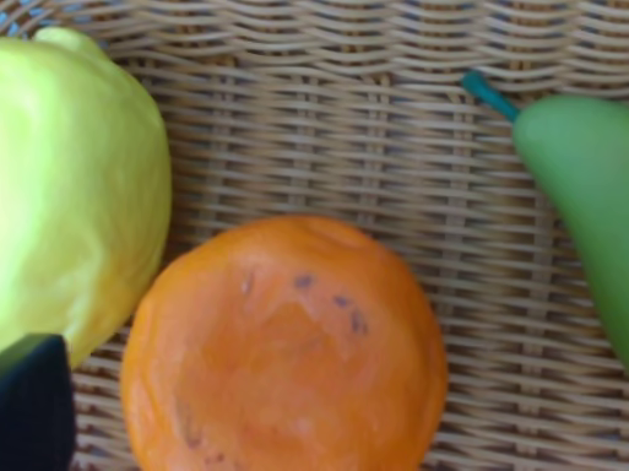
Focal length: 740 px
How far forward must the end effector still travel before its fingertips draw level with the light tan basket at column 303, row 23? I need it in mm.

About 110 mm.

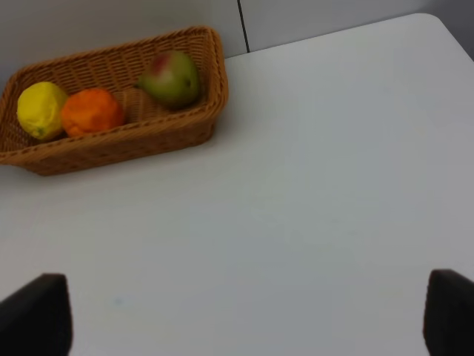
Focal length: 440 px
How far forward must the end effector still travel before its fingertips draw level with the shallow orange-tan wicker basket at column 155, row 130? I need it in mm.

About 379 mm.

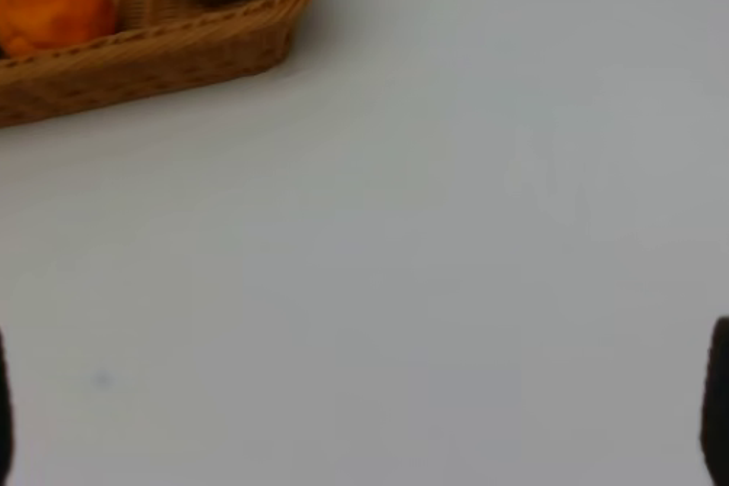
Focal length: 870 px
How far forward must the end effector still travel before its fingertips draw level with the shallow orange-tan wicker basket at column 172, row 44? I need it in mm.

About 379 mm.

